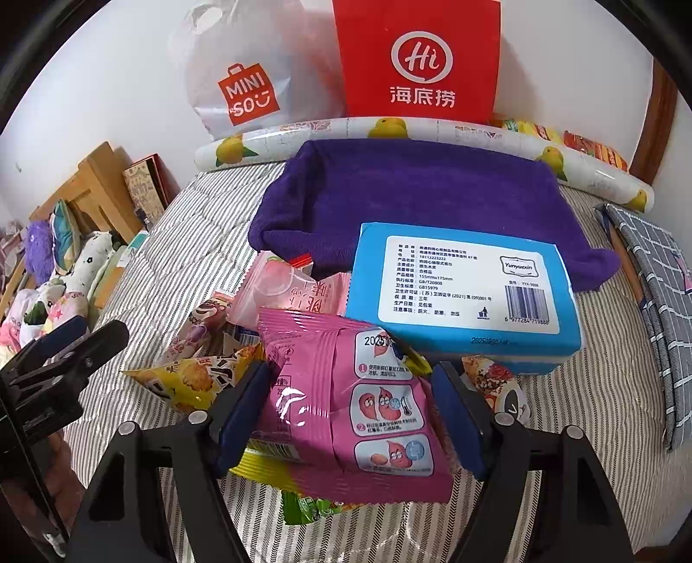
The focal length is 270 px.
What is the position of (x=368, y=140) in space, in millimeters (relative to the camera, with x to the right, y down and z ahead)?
(23, -209, 317)

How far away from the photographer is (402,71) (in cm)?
26.8

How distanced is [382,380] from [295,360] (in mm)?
34

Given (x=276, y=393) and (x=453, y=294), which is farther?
(x=453, y=294)

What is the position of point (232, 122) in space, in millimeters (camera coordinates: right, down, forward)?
(-193, -277, 333)

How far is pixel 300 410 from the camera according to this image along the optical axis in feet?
0.287

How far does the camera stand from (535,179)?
268 mm

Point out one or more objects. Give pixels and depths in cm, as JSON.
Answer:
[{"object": "pink snack packet", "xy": [355, 403], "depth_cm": 8.9}, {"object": "striped mattress", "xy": [182, 260], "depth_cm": 27.1}, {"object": "blue tissue pack", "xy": [463, 295], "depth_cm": 14.3}, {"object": "purple towel", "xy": [411, 191], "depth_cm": 29.2}]

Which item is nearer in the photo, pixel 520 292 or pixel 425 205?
pixel 520 292

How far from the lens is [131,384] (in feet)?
0.597

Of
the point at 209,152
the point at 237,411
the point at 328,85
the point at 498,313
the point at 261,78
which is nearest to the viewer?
the point at 237,411

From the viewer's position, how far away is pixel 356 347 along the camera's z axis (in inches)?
3.91

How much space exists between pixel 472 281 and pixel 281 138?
0.334m

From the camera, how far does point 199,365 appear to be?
121mm

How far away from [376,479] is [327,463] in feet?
0.065

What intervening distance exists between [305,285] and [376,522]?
0.161 meters

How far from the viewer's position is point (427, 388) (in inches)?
4.17

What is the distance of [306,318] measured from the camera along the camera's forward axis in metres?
0.117
